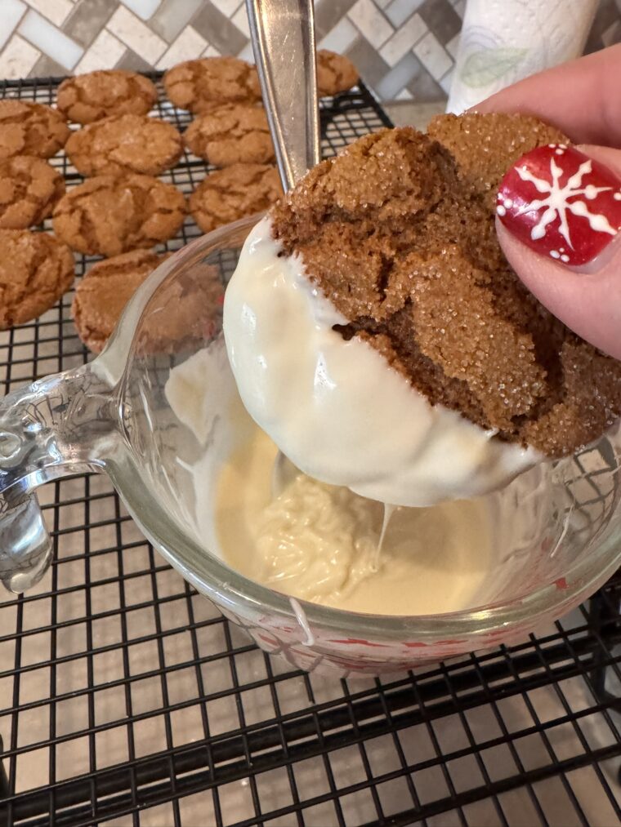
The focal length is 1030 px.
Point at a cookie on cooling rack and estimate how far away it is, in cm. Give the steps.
Position in the image: (158, 316)
Opposite edges: (73, 301), (221, 306)
Size in the image = sqrt((221 - 73)**2 + (306 - 301)**2) = 148 px
Physical size ~ 6.8 cm
Distance = focal length * physical size / size in the image = 1030 * 6.8 / 148 = 47.3 cm
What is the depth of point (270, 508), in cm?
47.1
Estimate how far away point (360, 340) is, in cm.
37.2
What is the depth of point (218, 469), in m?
0.479
